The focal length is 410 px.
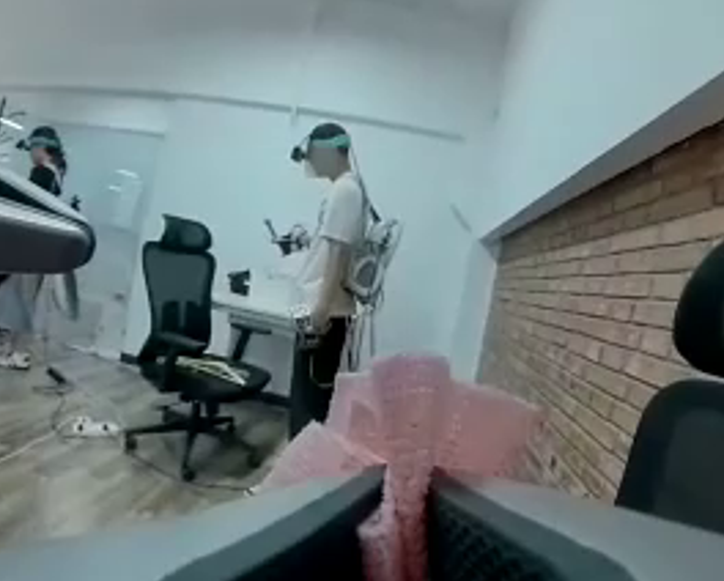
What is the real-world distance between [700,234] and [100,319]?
3.80 meters

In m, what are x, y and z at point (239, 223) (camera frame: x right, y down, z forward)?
(-0.896, -0.483, 2.949)

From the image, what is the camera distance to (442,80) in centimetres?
269.1

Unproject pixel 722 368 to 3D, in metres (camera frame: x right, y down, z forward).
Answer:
(0.376, 0.090, 0.341)

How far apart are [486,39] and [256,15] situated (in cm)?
182.3

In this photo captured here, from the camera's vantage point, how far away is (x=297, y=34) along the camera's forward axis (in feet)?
9.26

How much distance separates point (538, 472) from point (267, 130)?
9.055ft

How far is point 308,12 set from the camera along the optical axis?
2801mm

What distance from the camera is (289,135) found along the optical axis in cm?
287.4

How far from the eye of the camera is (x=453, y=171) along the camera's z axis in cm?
270.6

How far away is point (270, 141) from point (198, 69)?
91.8 cm

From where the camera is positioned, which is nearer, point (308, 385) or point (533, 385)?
point (533, 385)

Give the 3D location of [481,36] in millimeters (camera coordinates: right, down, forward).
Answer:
(859, -1873, 2637)

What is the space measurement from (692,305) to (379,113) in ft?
8.96

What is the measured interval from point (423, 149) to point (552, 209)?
1.35 metres

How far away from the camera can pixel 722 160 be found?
55.3 cm

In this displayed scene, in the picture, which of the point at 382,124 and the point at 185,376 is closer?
the point at 185,376

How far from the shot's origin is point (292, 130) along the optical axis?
286.9 centimetres

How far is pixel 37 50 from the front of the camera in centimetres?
314.7

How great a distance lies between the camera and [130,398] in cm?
247.2

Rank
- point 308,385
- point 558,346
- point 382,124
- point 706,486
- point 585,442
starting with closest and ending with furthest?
point 706,486, point 585,442, point 558,346, point 308,385, point 382,124

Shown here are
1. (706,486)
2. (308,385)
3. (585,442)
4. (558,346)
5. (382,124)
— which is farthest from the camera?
(382,124)

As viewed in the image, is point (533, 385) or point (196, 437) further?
point (196, 437)
